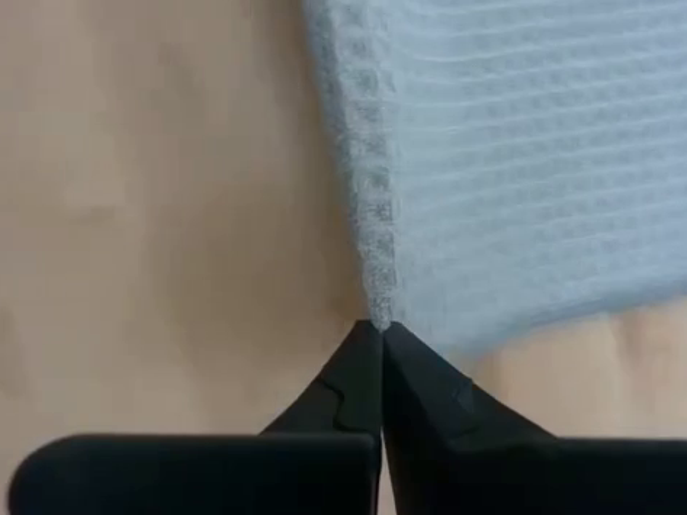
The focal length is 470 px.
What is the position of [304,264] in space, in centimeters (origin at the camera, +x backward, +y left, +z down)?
(-13.9, 1.2, 0.2)

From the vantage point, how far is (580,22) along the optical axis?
0.138 metres

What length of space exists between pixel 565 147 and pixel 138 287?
13.3 cm

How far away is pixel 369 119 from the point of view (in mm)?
133

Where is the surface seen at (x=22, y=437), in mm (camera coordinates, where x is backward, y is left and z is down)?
(-133, 92, 52)

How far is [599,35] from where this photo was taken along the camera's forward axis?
13.9 cm

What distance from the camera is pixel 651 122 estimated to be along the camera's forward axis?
0.144 meters

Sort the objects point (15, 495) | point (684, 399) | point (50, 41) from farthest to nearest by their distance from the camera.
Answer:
point (684, 399) > point (50, 41) > point (15, 495)

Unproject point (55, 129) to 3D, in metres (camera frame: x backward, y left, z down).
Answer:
(-0.130, 0.080, -0.035)

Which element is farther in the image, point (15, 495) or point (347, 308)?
point (347, 308)

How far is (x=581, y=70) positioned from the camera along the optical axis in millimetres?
139

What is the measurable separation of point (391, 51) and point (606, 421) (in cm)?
13.5

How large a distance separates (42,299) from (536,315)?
0.479 ft

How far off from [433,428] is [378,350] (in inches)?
0.90

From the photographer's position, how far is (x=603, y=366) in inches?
5.98

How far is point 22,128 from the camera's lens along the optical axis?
0.423 ft

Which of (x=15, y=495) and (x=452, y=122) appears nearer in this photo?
(x=15, y=495)

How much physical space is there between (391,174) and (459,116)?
26mm

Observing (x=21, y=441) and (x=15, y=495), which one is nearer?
(x=15, y=495)

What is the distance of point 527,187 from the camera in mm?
141

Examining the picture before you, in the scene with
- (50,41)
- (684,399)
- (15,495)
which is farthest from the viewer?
(684,399)

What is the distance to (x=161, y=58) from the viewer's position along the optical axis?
0.132 meters

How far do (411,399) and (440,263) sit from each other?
0.225 ft
